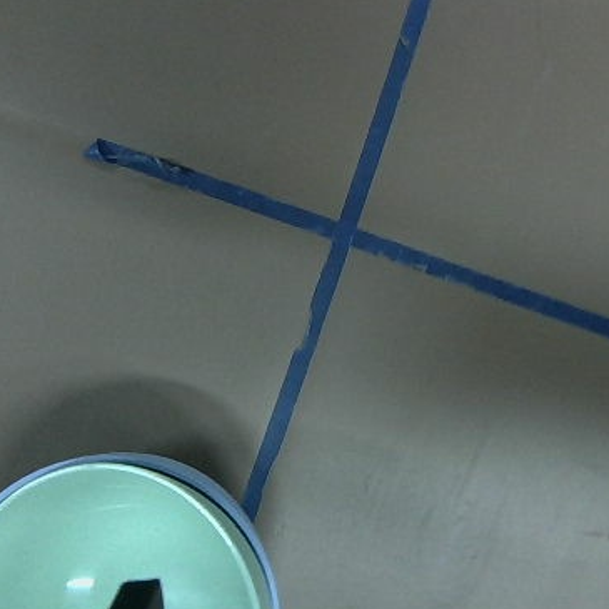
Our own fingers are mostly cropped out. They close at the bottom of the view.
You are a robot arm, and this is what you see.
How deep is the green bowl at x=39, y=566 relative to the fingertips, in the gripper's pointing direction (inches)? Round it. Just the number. 9
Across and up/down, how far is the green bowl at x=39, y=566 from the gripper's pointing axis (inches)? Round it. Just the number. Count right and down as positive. [-6, 4]
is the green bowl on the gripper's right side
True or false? False.
